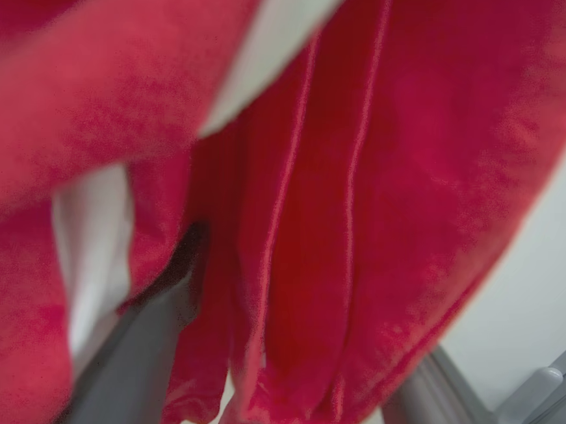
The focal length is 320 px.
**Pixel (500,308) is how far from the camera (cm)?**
54.0

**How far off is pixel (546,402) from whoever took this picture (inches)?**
22.0

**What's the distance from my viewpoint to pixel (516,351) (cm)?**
55.8

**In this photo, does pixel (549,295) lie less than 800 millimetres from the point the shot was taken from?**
yes

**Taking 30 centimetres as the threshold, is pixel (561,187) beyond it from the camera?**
yes

